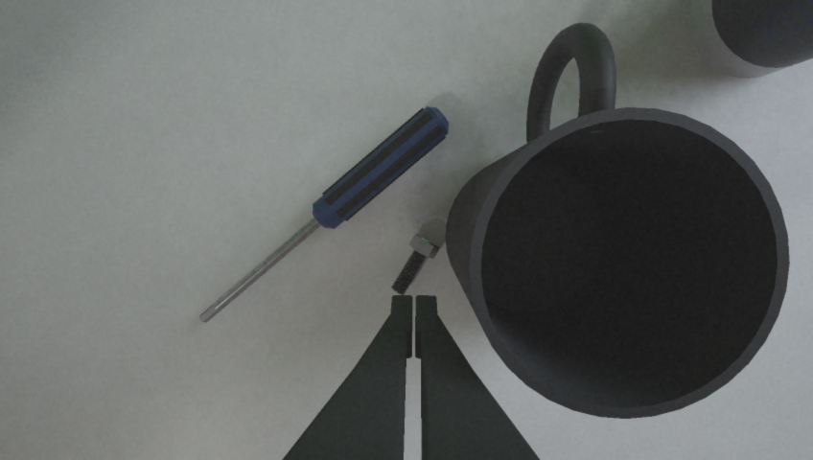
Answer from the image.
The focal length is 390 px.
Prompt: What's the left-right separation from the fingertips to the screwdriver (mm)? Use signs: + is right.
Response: -28

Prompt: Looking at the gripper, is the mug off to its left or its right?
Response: right

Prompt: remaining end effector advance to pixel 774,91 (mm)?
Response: 92

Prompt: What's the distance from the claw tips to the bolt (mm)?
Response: 48

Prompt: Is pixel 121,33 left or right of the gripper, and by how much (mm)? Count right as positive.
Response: -151

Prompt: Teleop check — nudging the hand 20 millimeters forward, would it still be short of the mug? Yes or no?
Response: Yes.

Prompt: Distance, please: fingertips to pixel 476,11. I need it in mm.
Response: 149

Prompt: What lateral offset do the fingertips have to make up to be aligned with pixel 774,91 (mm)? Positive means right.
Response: 174

